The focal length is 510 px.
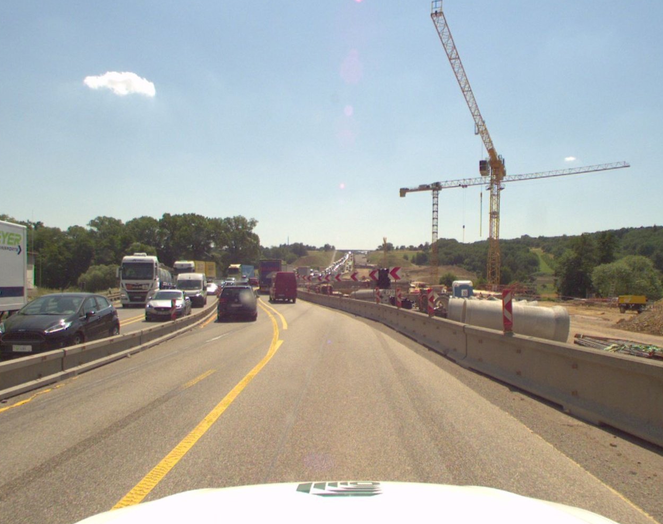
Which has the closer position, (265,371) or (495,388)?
(495,388)

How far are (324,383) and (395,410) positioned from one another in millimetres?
2065

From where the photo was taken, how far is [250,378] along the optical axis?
877 cm

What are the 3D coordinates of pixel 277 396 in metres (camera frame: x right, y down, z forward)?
(-0.76, 1.91, 7.23)

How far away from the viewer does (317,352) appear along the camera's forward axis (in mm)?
12157

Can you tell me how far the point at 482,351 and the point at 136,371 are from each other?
638 centimetres

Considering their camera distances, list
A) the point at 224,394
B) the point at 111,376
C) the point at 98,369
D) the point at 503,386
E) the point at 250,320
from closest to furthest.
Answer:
the point at 224,394 < the point at 503,386 < the point at 111,376 < the point at 98,369 < the point at 250,320

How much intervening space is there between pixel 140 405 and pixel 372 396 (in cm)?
316

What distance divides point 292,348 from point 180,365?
3.50 meters

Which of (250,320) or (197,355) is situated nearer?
(197,355)

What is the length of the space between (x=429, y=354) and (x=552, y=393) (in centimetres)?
502

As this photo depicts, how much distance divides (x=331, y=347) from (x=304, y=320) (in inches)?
399

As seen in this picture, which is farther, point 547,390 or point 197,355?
point 197,355

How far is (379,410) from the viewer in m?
6.35

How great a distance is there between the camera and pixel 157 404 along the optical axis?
677 cm

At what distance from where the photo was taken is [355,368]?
383 inches

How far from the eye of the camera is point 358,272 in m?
31.0

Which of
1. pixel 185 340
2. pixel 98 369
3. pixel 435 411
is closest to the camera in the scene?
pixel 435 411

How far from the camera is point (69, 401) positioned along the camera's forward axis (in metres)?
6.87

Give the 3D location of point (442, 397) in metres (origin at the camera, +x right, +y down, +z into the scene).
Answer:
(1.57, 1.88, 7.11)

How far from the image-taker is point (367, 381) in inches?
334

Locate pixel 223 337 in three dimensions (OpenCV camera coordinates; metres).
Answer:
(-3.39, 2.37, 16.01)

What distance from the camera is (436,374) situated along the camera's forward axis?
900cm
